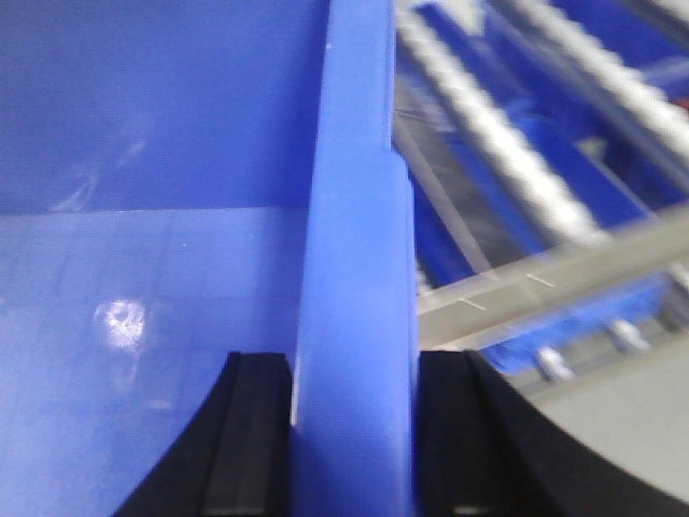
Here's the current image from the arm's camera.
Which lies at the greater depth: point <341, 198> or point <269, 299>?
point <269, 299>
Which lies at the greater depth: point <399, 298> or point <39, 120>?
point <39, 120>
Which lies at the greater depth: point <180, 305> or point <399, 336>?
point <180, 305>
Estimate how far from the lens point <389, 246> is.
11.5 cm
